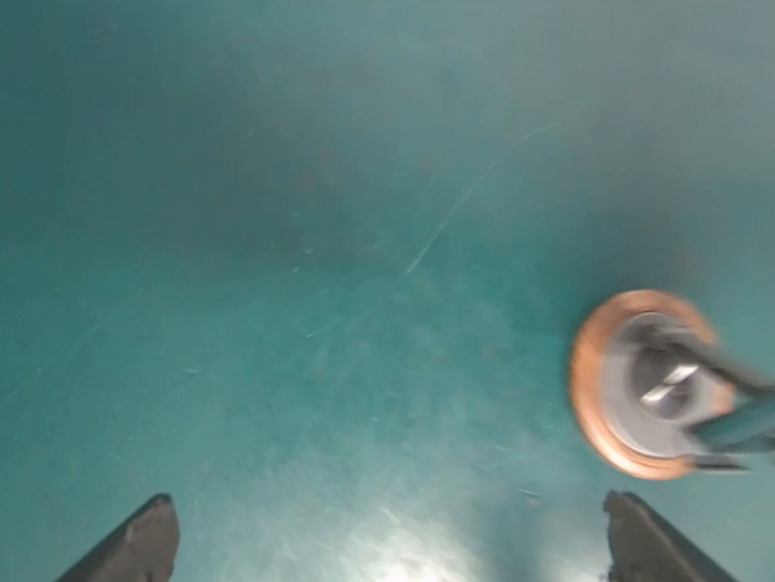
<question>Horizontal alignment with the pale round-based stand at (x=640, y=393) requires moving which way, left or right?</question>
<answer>Right</answer>
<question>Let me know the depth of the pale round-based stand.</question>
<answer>Approx. 23.0 cm</answer>
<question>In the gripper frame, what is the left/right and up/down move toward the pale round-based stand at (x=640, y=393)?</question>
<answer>13.1 cm to the right, 6.5 cm down</answer>
